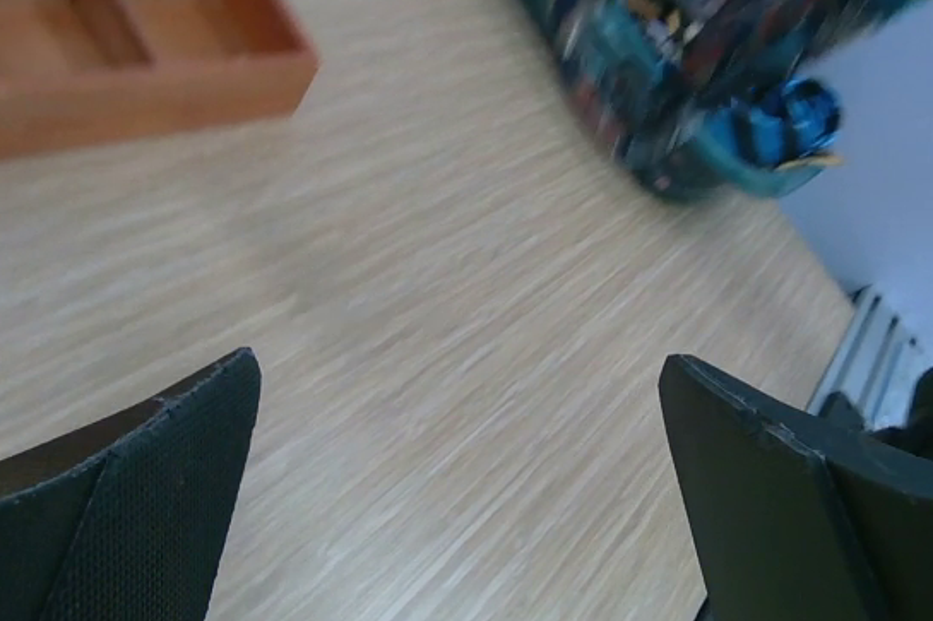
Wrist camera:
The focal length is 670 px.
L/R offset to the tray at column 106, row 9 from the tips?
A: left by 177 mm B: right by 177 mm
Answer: A
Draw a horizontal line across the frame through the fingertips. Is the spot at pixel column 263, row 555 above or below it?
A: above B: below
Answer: B
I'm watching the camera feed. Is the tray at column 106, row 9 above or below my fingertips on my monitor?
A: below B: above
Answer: B
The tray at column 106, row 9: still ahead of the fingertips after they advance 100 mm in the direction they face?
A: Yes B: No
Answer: A
